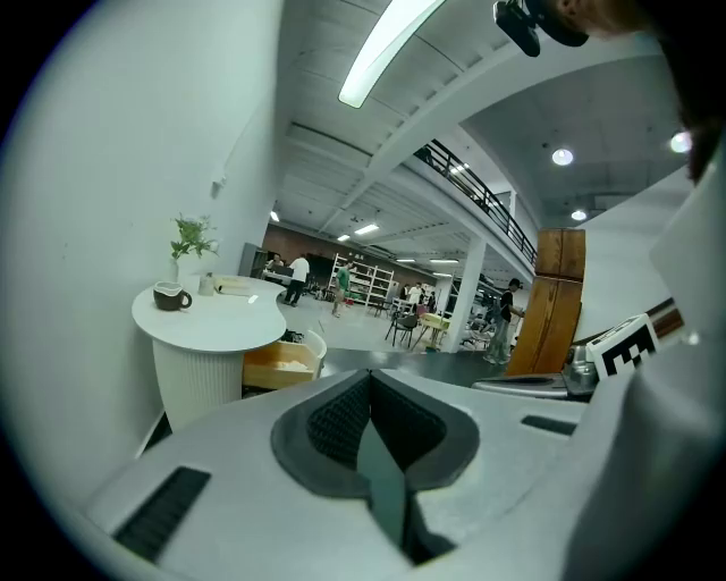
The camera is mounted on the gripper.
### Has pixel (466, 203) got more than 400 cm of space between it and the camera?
No

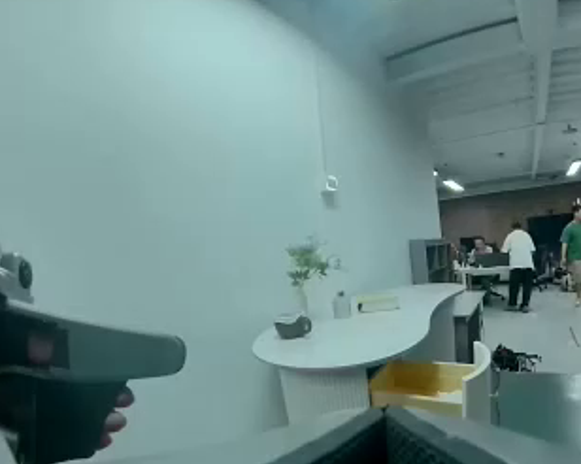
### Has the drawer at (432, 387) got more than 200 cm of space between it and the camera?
No

